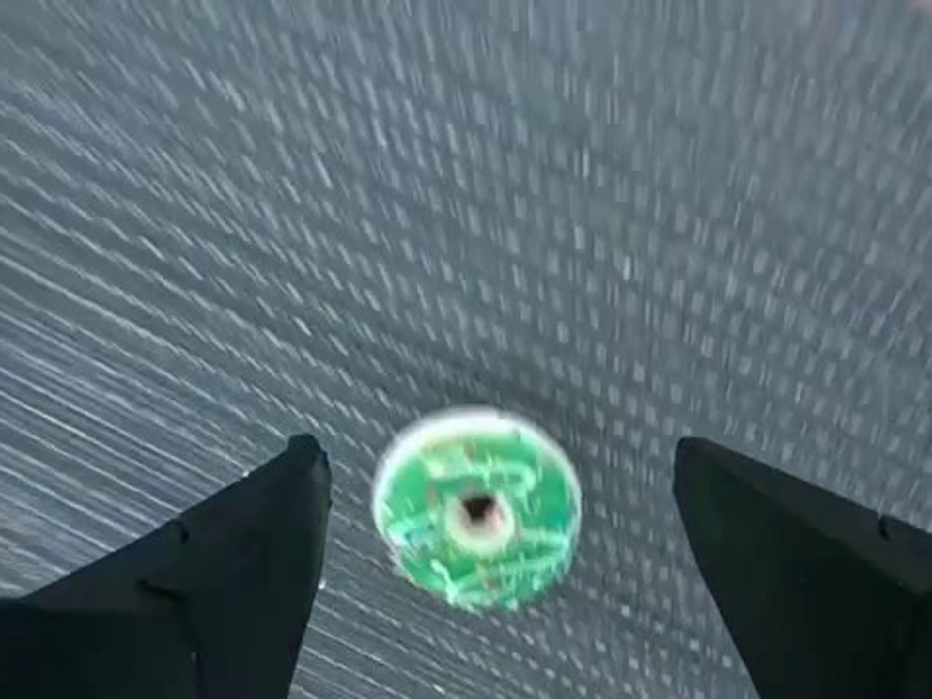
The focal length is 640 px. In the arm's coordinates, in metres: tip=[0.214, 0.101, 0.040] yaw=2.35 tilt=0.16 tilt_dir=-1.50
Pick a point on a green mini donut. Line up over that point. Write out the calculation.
Green mini donut: at (474, 509)
Going straight down, the gripper lands at: (513, 379)
Error right in the image ≈ -0.008 m
Error up in the image ≈ -0.027 m
Image right, in the arm's axes = (cos(yaw), sin(yaw)) = (cos(2.35), sin(2.35)) = (-0.703, 0.711)
Image up, in the arm's axes = (-sin(yaw), cos(yaw)) = (-0.711, -0.703)
Move = error right · image right + error up · image up = -0.008 · (-0.703, 0.711) + (-0.027) · (-0.711, -0.703) = (0.025, 0.013) m
New position = tip + move = (0.214, 0.101) + (0.025, 0.013) = (0.239, 0.114) m
Length of the move = √(0.025² + 0.013²) = 0.028 m
Lined up before moving (within 0.02 m)? 0.028 ≥ 0.02, so no
